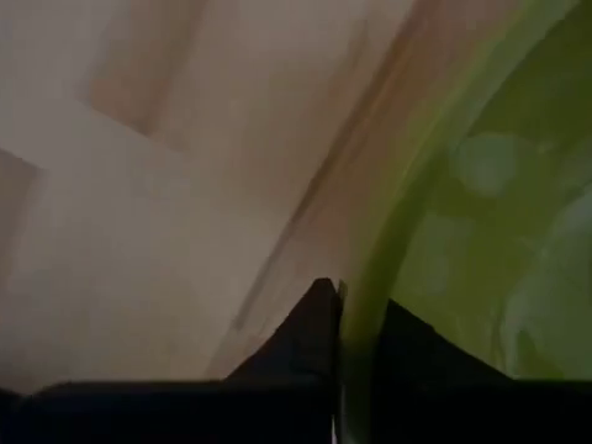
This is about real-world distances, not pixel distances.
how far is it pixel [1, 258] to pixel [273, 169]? 118 millimetres
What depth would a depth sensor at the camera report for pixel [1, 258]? 167 millimetres
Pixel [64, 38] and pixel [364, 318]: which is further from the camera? pixel [64, 38]
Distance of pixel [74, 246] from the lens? 170 millimetres
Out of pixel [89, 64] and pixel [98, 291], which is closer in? pixel [89, 64]
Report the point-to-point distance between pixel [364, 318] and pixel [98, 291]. 140 millimetres
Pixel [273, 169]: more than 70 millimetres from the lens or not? yes
